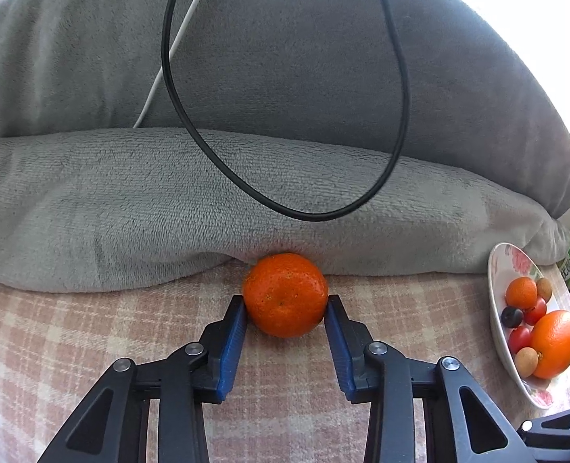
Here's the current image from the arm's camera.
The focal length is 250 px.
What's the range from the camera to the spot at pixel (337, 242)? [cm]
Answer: Approx. 12.9 cm.
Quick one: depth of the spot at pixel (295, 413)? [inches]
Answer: Approx. 3.9 in.
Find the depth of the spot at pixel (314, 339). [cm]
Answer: Approx. 12.9 cm.
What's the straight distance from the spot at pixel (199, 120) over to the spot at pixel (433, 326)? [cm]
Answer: Approx. 20.3 cm.
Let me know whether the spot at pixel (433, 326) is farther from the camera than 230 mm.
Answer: No.
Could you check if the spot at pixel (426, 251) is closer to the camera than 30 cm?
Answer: Yes.
